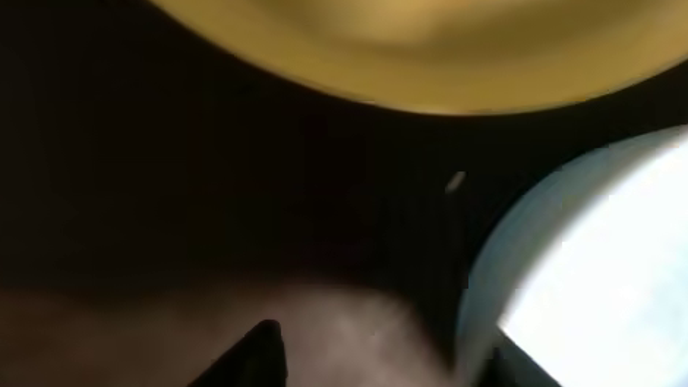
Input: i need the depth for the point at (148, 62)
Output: It's 10.4 centimetres away.
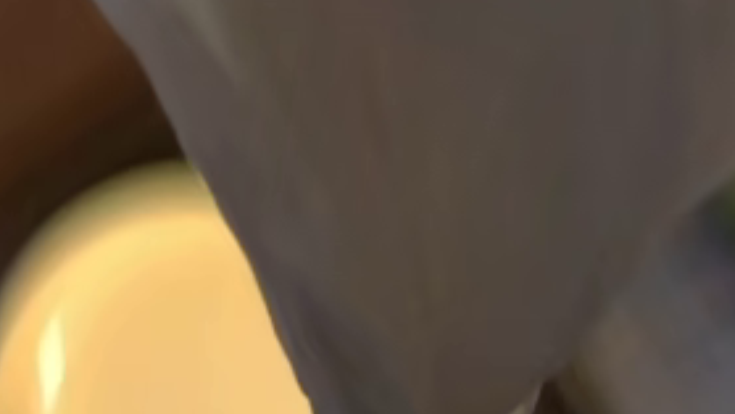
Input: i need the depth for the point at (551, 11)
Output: It's 23.4 centimetres away.
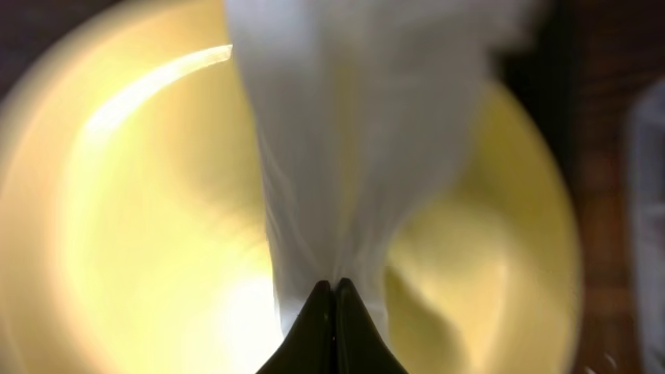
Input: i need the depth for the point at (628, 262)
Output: It's 11.4 centimetres away.
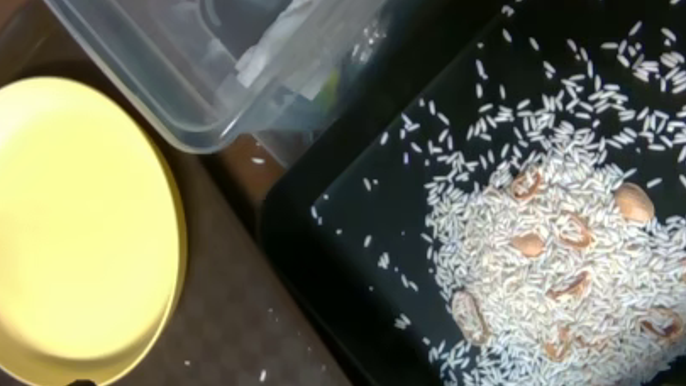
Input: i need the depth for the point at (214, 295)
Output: It's 31.1 centimetres away.
